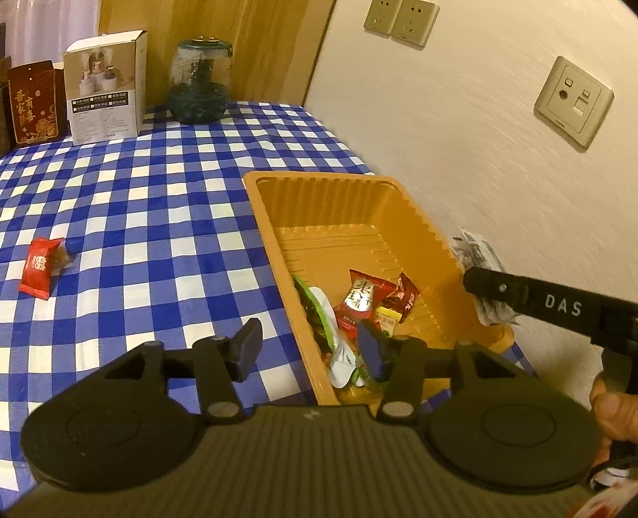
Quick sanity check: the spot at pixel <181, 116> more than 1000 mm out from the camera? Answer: no
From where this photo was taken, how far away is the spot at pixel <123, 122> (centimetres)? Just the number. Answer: 41.4
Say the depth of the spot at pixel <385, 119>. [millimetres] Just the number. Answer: 493
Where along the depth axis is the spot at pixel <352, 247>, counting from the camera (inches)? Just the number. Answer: 14.9
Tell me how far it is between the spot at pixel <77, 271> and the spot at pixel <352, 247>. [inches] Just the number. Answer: 13.1
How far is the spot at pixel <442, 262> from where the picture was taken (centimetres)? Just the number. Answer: 32.4
